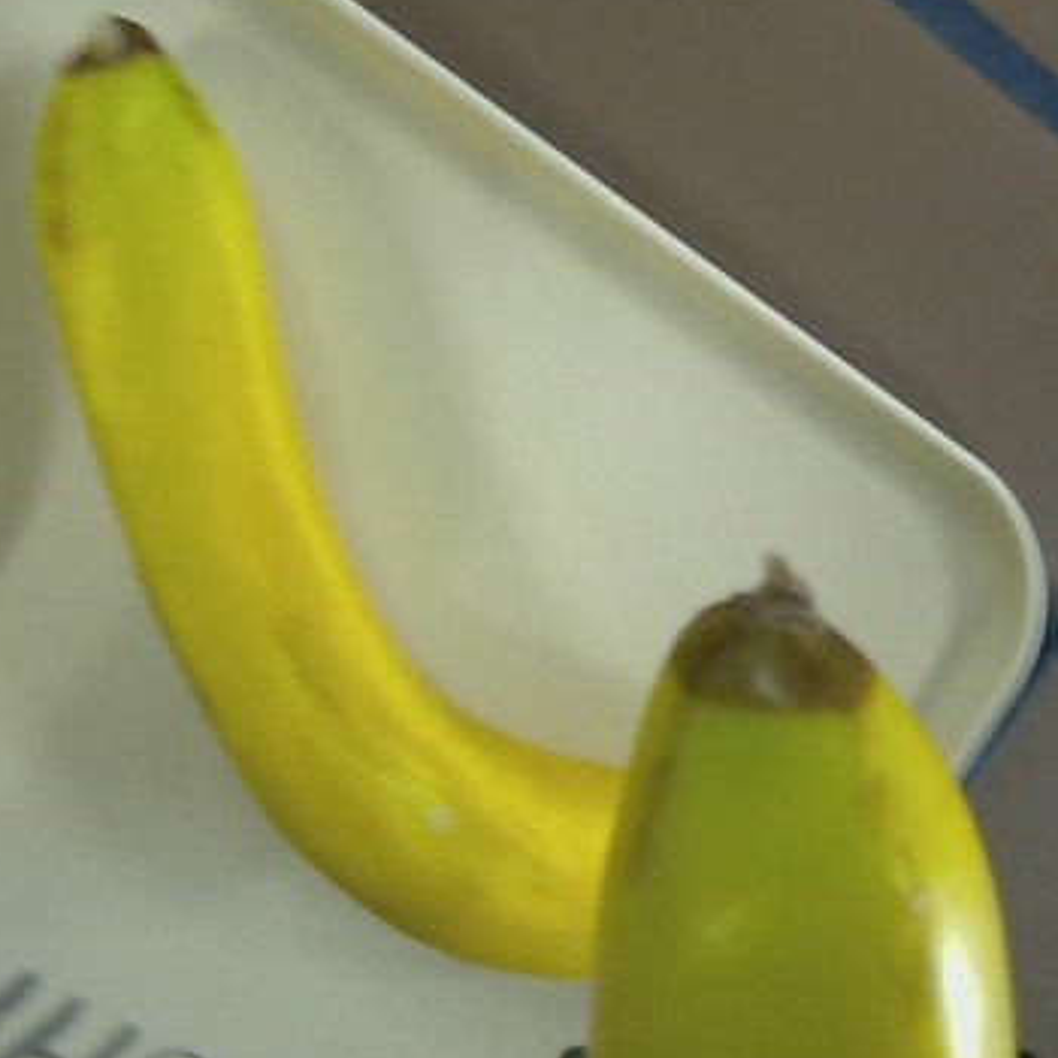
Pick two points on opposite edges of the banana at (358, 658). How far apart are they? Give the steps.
Actual span ≈ 16.7 cm
Edge pixels: (36, 143), (555, 974)
Apparent span = √((555 − 36)² + (974 − 143)²) = 980 px
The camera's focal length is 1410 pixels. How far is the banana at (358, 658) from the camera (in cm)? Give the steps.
Depth = focal length × actual span ÷ apparent span = 1410 × 16.7 ÷ 980 = 24.0 cm
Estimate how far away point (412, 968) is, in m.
0.28
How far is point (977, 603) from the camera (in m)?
0.29
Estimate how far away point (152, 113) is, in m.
0.23
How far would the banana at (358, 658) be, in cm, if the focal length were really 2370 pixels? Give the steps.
Depth = focal length × actual span ÷ apparent span = 2370 × 16.7 ÷ 980 = 40.4 cm
